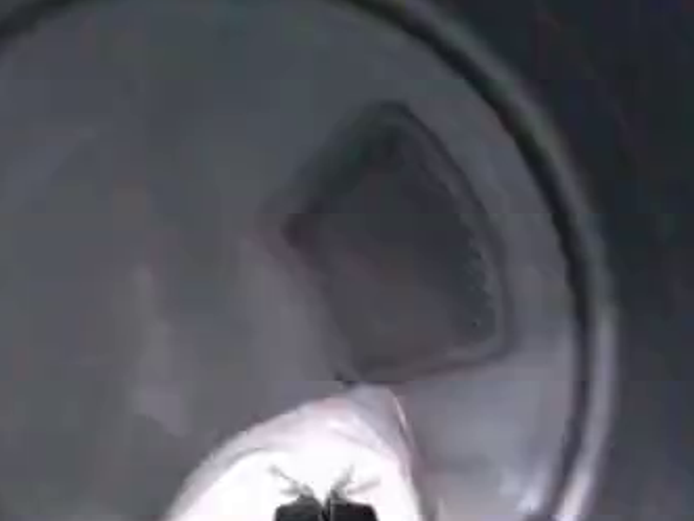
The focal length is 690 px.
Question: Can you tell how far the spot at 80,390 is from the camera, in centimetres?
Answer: 55.9 cm

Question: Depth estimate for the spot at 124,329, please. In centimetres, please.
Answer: 57.2 cm

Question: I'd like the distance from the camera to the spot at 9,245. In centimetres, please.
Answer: 55.3 cm

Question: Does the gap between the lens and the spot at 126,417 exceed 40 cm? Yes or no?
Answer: yes

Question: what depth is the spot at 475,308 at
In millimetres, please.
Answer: 615 mm

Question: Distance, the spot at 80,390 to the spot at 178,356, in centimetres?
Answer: 8.7 cm

